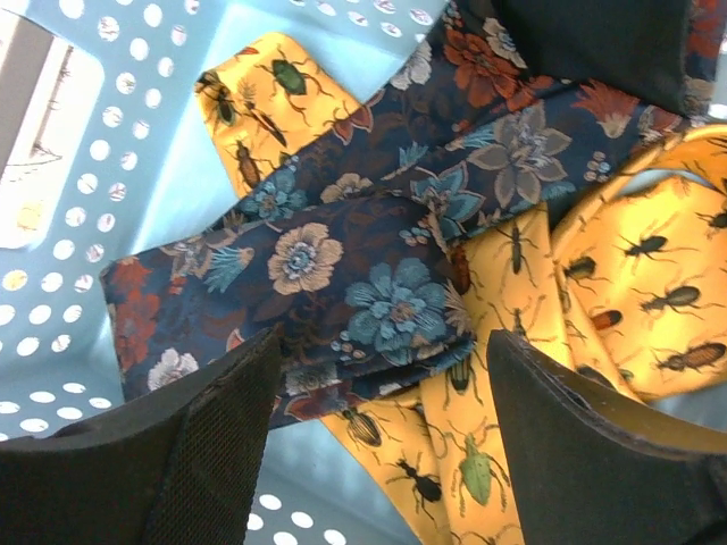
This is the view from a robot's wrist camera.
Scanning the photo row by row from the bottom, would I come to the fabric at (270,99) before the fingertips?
No
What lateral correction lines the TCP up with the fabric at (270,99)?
Left: 4.6cm
